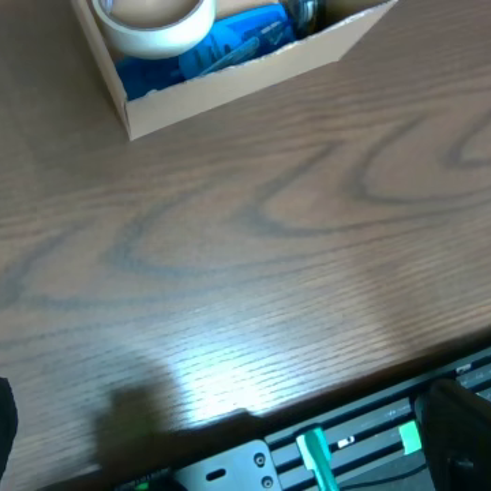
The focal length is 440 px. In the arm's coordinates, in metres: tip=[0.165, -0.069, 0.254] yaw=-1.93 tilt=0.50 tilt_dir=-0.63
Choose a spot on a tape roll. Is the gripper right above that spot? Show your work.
Tape roll: at (158, 42)
Spot straight below the gripper: (165, 298)
Gap right in the image ≈ -0.009 m
Gap up in the image ≈ 0.186 m
Image right, in the arm's axes = (cos(yaw), sin(yaw)) = (cos(-1.93), sin(-1.93)) = (-0.352, -0.936)
Image up, in the arm's axes = (-sin(yaw), cos(yaw)) = (0.936, -0.352)
Move = gap right × image right + gap up × image up = -0.009 × (-0.352, -0.936) + 0.186 × (0.936, -0.352) = (0.177, -0.057) m
Target = tip + move = (0.165, -0.069) + (0.177, -0.057) = (0.342, -0.126) m
Length of the move = √(0.177² + (-0.057)²) = 0.186 m
Lined up (within 0.02 m)? 0.186 ≥ 0.02, so no
